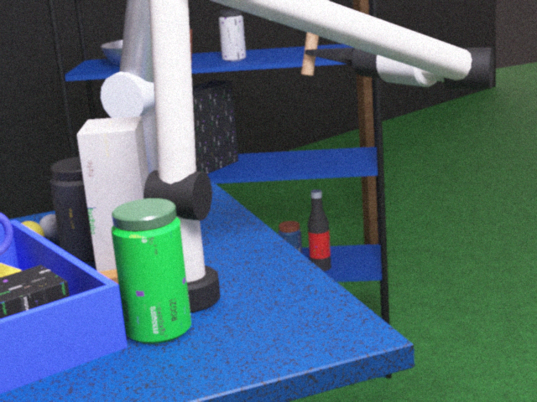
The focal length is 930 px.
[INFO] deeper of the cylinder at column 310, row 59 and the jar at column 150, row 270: cylinder
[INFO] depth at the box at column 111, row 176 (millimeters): 1160
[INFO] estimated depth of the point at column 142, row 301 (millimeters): 1004
